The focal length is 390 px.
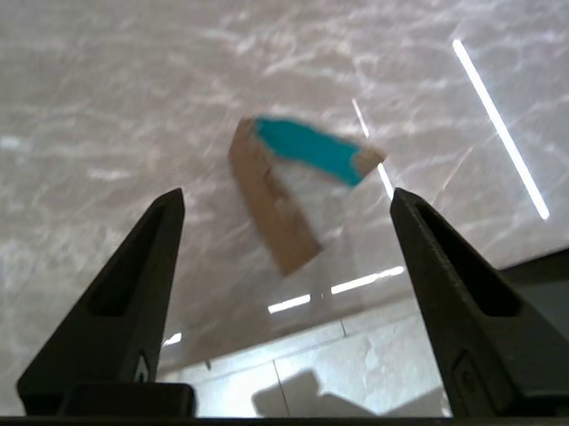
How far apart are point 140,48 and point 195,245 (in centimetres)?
12.6

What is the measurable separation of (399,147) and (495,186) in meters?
0.058

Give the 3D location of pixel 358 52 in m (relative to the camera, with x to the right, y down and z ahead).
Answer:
(0.045, -0.099, 0.246)

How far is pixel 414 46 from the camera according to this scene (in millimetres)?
253

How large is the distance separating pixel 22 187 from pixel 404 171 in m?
0.204

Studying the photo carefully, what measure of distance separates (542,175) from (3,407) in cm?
29.9

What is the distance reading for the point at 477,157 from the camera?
23.3 centimetres

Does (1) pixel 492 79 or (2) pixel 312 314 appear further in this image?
(1) pixel 492 79

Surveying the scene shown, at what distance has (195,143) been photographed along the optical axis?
8.33 inches

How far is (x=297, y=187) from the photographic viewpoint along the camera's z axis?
0.210 metres

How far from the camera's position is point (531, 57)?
26.2cm

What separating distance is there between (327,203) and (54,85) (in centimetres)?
16.7

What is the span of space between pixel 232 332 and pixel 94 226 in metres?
0.087

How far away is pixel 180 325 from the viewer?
0.593 ft

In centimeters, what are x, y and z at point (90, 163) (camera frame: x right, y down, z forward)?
(-10.3, -2.7, 19.9)

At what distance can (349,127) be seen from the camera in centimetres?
22.8

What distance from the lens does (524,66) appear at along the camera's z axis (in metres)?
0.258

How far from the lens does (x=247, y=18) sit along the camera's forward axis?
243mm

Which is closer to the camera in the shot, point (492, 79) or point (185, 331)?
point (185, 331)

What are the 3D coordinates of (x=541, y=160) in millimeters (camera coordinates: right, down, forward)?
(148, -30, 237)

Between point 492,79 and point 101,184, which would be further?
point 492,79
